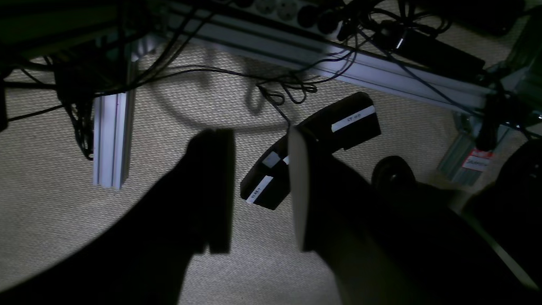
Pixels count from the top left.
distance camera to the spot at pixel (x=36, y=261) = 812 mm.
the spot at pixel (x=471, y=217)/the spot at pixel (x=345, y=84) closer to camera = The spot at pixel (x=345, y=84).
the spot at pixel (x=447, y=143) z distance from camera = 744 mm.
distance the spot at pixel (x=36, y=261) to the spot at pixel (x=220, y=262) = 538 mm.
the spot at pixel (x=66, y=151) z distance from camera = 652 mm.
